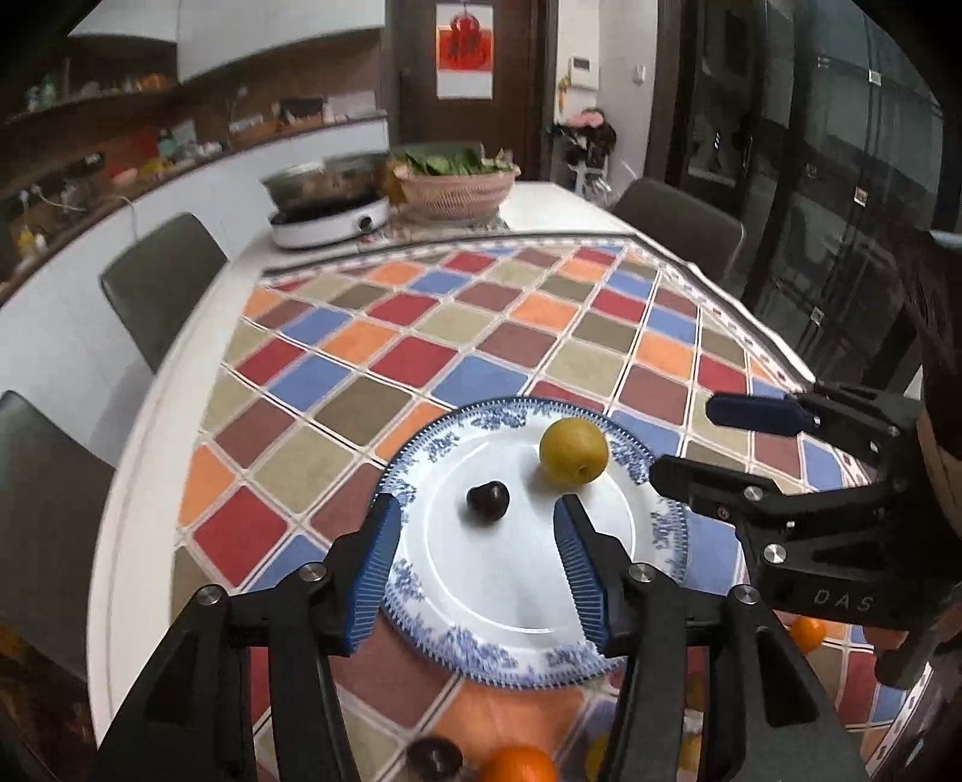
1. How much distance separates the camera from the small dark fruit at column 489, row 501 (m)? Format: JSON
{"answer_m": 0.228}
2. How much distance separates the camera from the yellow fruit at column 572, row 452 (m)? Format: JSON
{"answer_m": 0.233}
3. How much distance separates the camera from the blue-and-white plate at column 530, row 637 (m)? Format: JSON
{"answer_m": 0.181}
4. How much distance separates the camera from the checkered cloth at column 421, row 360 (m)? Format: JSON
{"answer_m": 0.361}
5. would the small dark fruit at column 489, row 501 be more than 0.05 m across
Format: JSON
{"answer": false}
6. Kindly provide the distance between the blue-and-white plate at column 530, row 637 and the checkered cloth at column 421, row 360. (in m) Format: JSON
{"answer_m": 0.268}
